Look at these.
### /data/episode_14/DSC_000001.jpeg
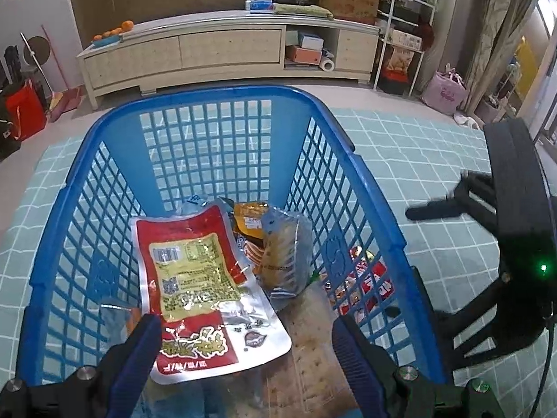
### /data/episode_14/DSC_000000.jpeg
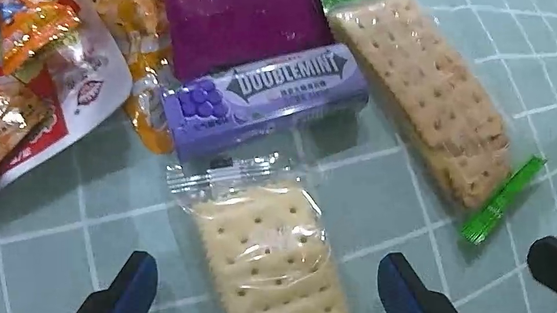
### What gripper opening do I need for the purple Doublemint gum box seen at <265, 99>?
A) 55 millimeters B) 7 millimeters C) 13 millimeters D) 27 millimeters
D

